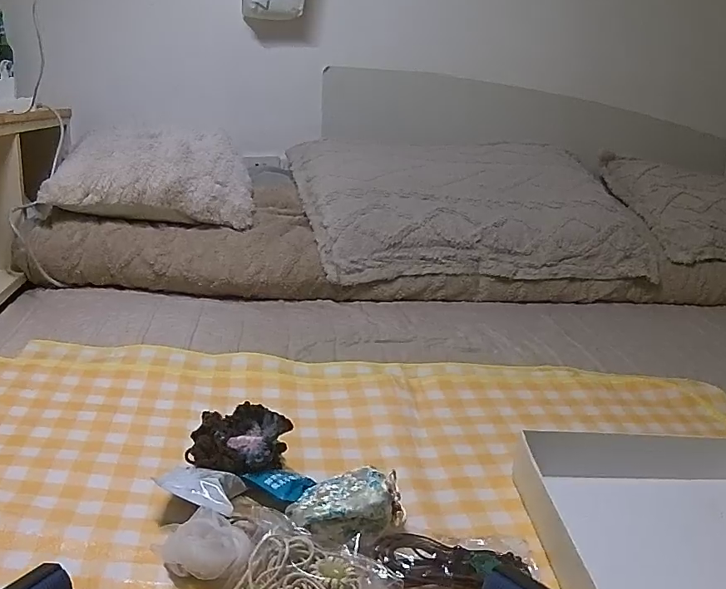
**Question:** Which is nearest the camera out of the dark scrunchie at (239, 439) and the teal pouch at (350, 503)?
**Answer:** The teal pouch

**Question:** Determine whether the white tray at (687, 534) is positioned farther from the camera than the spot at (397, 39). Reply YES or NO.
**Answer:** NO

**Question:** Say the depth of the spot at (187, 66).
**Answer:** 127 cm

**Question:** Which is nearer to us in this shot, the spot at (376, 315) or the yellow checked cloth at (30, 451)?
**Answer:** The yellow checked cloth at (30, 451)

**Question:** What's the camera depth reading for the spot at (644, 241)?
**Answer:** 122 cm

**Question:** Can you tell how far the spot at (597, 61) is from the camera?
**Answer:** 144 cm

